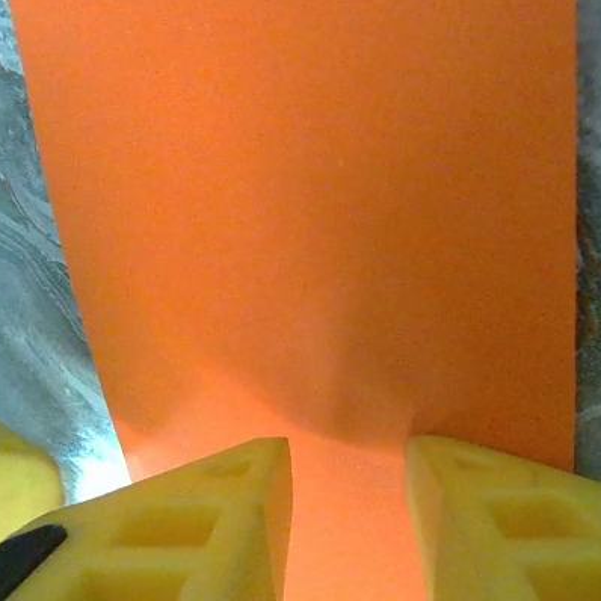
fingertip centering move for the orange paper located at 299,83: left 8 millimeters, up 57 millimeters
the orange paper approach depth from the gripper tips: 11 millimeters
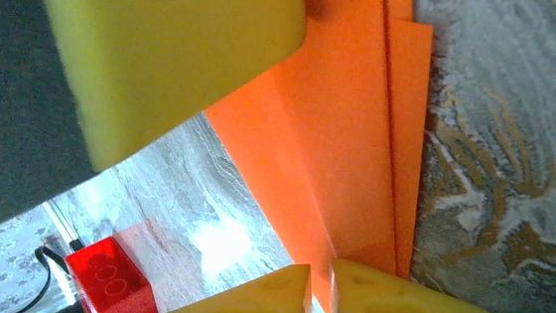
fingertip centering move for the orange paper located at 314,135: left 2 millimeters, up 36 millimeters
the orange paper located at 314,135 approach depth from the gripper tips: 5 millimeters
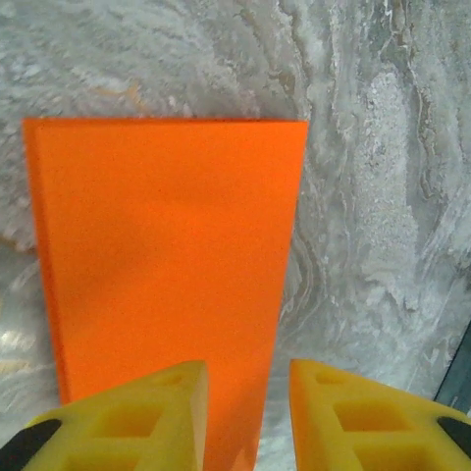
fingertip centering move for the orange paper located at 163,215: left 25 millimeters, up 27 millimeters
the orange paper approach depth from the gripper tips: 38 millimeters
